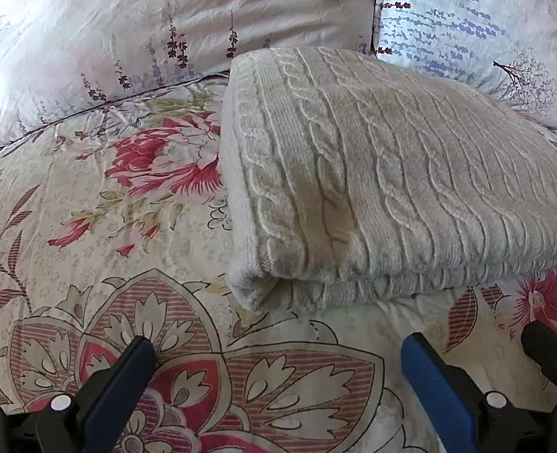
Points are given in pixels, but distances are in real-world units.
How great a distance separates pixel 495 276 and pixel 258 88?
168 millimetres

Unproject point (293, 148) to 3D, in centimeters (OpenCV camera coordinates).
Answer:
(0.6, -3.3, 12.3)

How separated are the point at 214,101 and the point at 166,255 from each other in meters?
0.18

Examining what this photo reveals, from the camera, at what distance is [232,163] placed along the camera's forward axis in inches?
5.11

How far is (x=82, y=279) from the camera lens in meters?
0.13

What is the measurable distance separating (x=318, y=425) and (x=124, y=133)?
0.26m

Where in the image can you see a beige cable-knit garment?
[397, 179]

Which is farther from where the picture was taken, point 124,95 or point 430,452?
point 124,95

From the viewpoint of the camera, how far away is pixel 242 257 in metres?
0.10

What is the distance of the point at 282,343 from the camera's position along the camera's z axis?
0.11m

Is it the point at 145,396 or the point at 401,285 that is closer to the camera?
the point at 145,396

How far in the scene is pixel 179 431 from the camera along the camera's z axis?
8.6 centimetres

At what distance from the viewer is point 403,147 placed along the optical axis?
0.13 meters

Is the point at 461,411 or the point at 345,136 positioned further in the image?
the point at 345,136

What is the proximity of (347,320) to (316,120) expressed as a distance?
0.294 feet

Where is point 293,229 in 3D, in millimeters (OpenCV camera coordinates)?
(5, 1, 102)

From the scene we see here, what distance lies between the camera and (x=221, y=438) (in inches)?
3.33

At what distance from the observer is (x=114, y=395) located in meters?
0.07

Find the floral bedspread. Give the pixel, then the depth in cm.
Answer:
(97, 242), 14.9 cm
